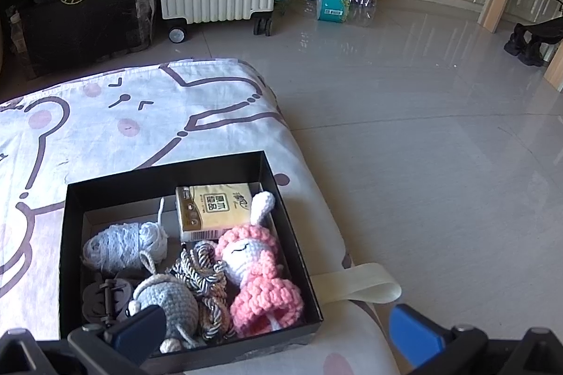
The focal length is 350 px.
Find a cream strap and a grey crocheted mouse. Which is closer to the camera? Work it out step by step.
Cream strap: at (360, 281), depth ≈ 33.0 cm
Grey crocheted mouse: at (171, 302), depth ≈ 23.6 cm
Depths: 23.6 < 33.0
Answer: grey crocheted mouse
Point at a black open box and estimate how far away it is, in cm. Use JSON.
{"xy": [65, 253], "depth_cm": 25.3}
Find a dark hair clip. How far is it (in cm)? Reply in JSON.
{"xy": [106, 295], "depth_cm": 25.1}
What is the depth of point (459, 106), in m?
0.874
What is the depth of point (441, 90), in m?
0.913
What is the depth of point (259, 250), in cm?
28.7
